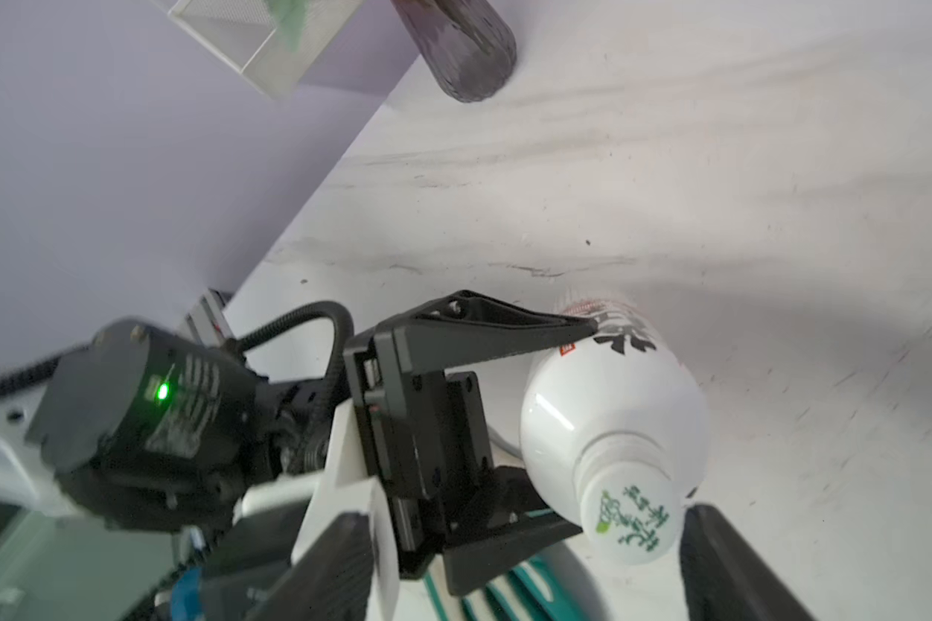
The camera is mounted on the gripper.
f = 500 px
**Would you say the white cap is left or right of the gripper?
a. right
b. left**
a. right

**How far off is the white cap from whoever took this picture?
a. 68.0 cm
b. 31.3 cm
c. 6.6 cm
d. 14.4 cm**
d. 14.4 cm

**What's the remaining forward stroke to the white bottle at (615, 404)?
a. 3.6 cm
b. 7.4 cm
c. 5.1 cm
d. 2.5 cm**
b. 7.4 cm

**What's the horizontal offset of the white bottle at (615, 404) from the tool tip in this view?
a. right 3.2 cm
b. left 3.2 cm**
a. right 3.2 cm

